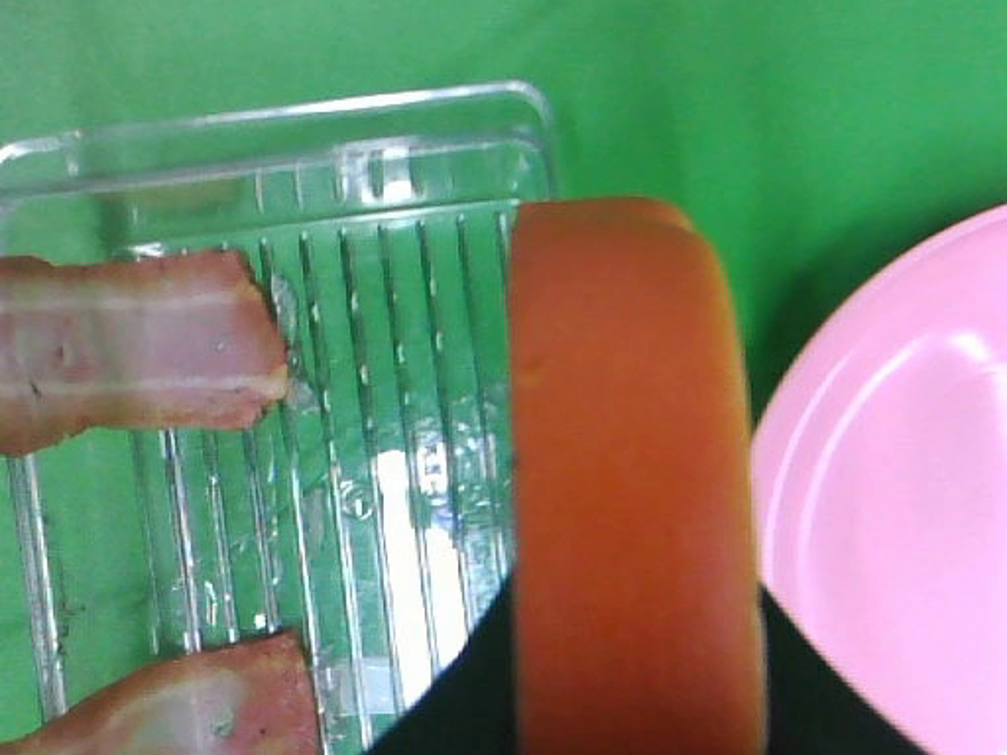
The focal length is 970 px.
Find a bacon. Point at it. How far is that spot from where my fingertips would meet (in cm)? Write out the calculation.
Where the fingertips would meet: at (624, 630), depth ~ 12.1 cm
Bacon: at (168, 341), depth ~ 27.2 cm
Ahead = object depth - fingertip depth = 27.2 - 12.1 = 15.1 cm
Right of the fingertips ~ -12.7 cm
Down from the fingertips ~ -4.1 cm
Distance = sqrt(ahead**2 + right**2 + down**2) = sqrt(15.1**2 + (-12.7)**2 + (-4.1)**2) = 20.2 cm
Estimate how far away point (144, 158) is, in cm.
27.4
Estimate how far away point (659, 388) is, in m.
0.074
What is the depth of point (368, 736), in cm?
28.0
